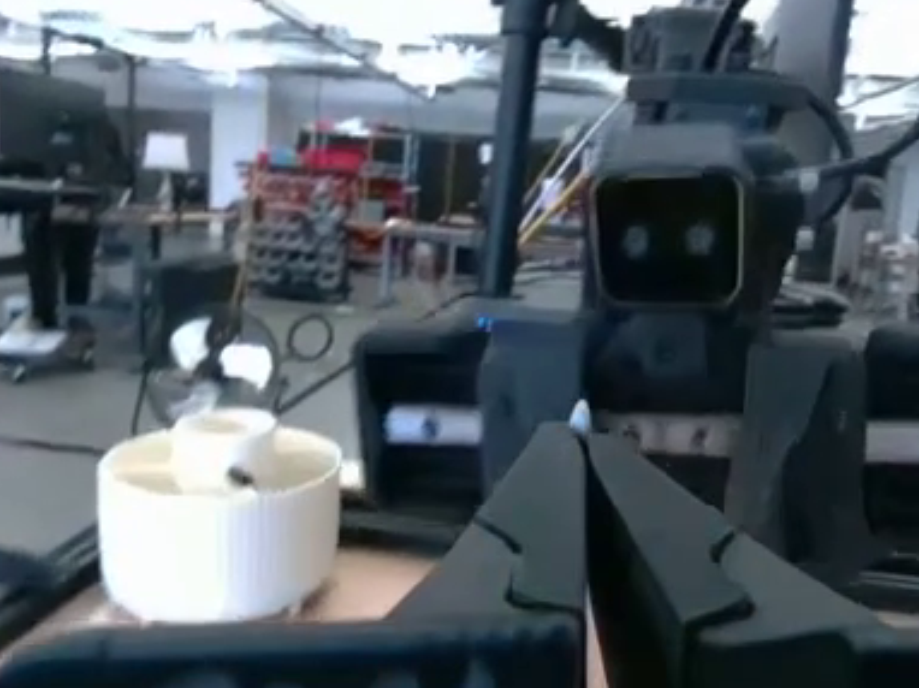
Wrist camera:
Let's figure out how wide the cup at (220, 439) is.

6.0 cm

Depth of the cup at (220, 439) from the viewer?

47.1 cm

